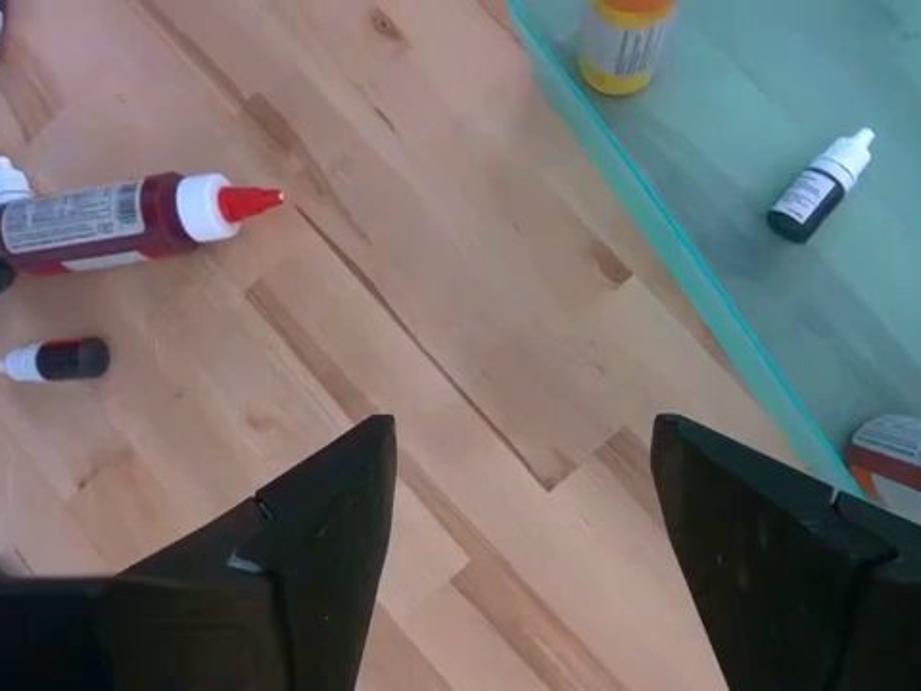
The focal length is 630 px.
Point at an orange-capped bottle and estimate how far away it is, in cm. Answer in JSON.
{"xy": [626, 43], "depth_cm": 21.5}
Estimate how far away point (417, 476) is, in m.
0.271
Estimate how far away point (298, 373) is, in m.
0.279
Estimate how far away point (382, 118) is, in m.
0.276
